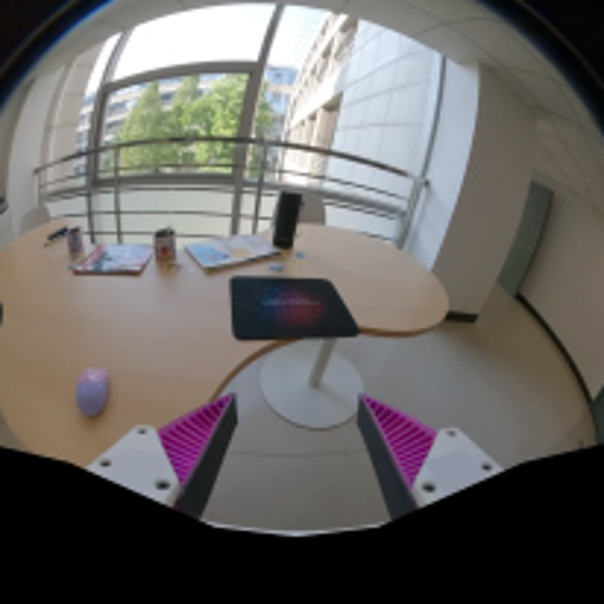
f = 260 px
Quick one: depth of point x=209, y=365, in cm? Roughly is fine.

44 cm or so.

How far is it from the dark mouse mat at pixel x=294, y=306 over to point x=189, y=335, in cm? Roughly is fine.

That's roughly 27 cm.

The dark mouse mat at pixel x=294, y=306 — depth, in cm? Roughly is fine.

It's about 64 cm away.

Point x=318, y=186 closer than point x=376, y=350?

Nope

